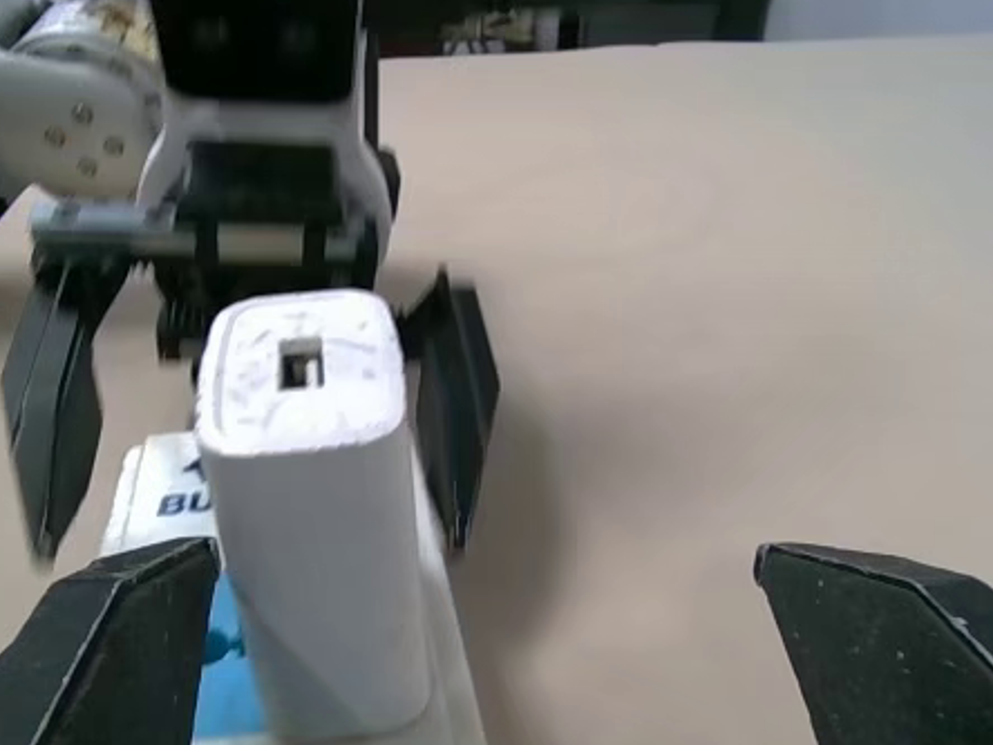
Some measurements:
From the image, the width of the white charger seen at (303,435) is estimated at 23 millimeters.
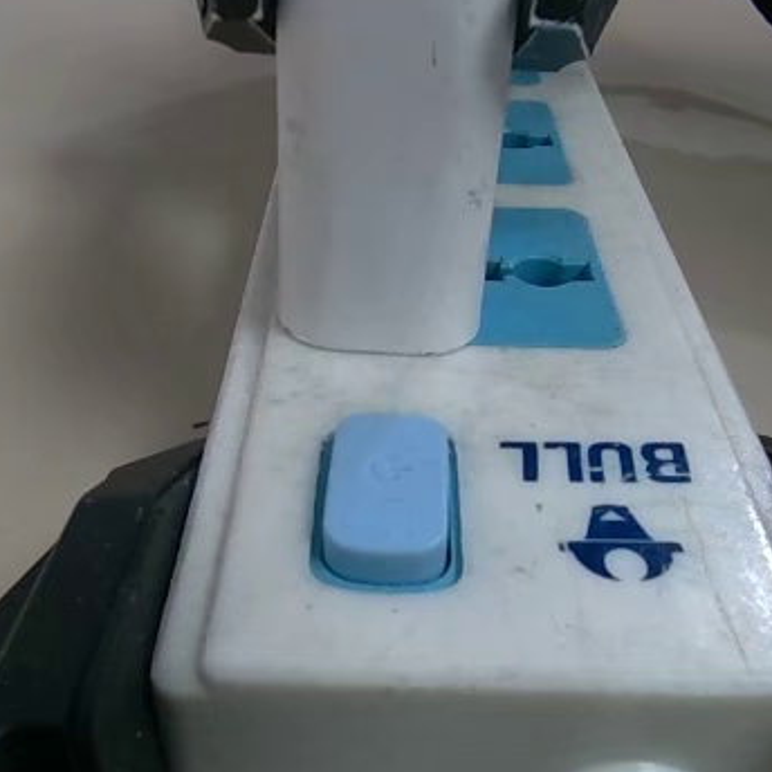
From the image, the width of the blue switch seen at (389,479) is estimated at 11 millimeters.
